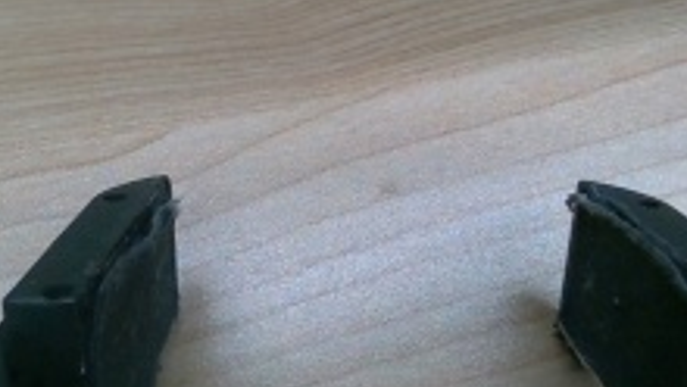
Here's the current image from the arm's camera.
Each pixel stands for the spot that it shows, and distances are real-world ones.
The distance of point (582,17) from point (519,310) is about 6.7 cm.
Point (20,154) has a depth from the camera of 12.0 cm.
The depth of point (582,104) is 13.1 cm.
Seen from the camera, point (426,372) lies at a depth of 10.4 cm.
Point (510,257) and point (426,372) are 2.5 cm apart.
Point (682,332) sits 7.2 cm from the camera.
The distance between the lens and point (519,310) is 11.0 cm.
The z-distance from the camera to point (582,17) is 14.2 cm.
